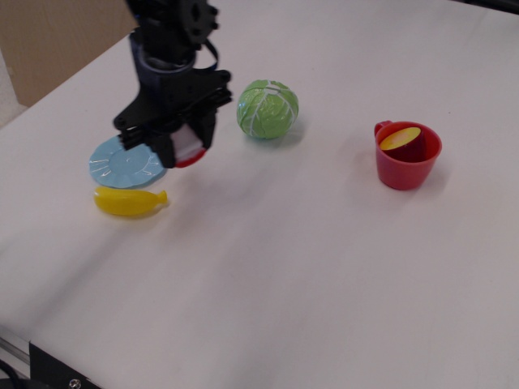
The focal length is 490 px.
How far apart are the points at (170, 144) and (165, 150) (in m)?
0.007
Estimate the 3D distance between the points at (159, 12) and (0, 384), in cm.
23.4
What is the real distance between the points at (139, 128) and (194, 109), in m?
0.047
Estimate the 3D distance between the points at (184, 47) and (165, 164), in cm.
11.7
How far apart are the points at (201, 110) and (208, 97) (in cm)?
1.2
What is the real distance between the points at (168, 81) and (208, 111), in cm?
5.6
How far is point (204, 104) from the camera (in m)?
0.398
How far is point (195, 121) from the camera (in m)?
0.424
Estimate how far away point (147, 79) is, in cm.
37.3
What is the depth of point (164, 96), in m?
0.359
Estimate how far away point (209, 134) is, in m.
0.421
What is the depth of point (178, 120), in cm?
39.7
